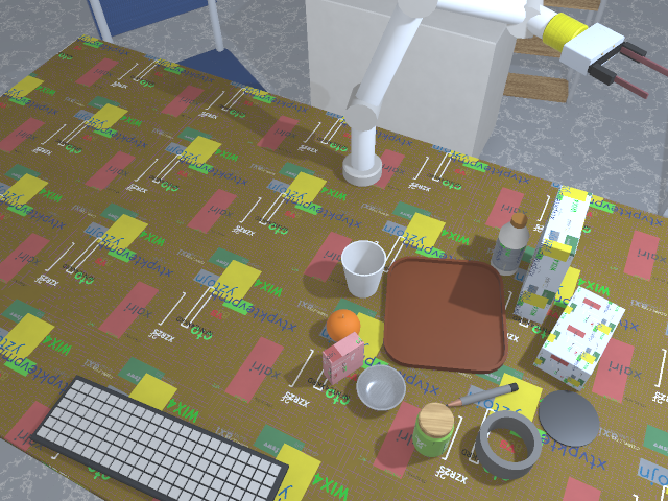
<question>Give me the range from the camera to the bowl at column 381, row 387. Use cm.</question>
<answer>110.1 centimeters.</answer>
<question>i need the depth for the bottle at column 510, row 245
Use cm.</question>
<answer>118.2 centimeters.</answer>
<question>What's the depth to the box at column 579, row 338, in cm?</question>
<answer>108.6 centimeters.</answer>
